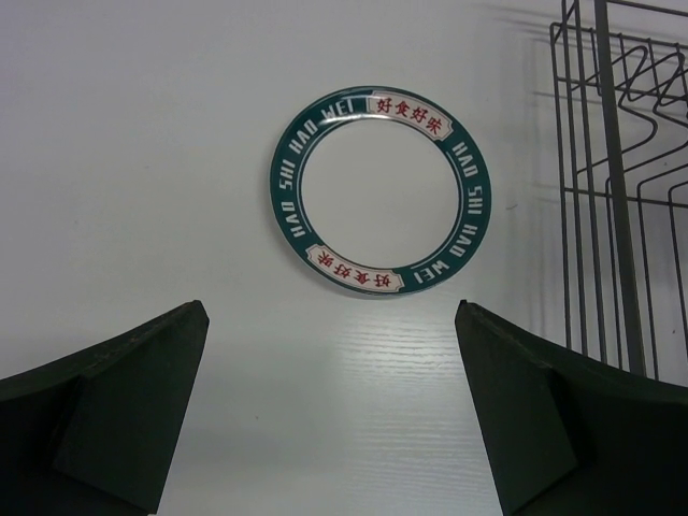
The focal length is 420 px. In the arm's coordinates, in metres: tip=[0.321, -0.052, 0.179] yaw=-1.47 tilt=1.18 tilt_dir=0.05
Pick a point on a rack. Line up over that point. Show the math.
Rack: pixel (619, 80)
Spot straight below the gripper: (306, 353)
Error right in the picture ~ 0.301 m
Error up in the picture ~ 0.263 m
Picture right, in the arm's axes = (cos(yaw), sin(yaw)) = (cos(-1.47), sin(-1.47)) = (0.101, -0.995)
Picture up, in the arm's axes = (-sin(yaw), cos(yaw)) = (0.995, 0.101)
Move = error right * picture right + error up * picture up = 0.301 * (0.101, -0.995) + 0.263 * (0.995, 0.101) = (0.292, -0.273) m
New position = tip + move = (0.321, -0.052) + (0.292, -0.273) = (0.613, -0.325) m
Length of the move = sqrt(0.292**2 + (-0.273)**2) = 0.400 m
Lined up before the move (within 0.02 m)? 0.400 >= 0.02, so no
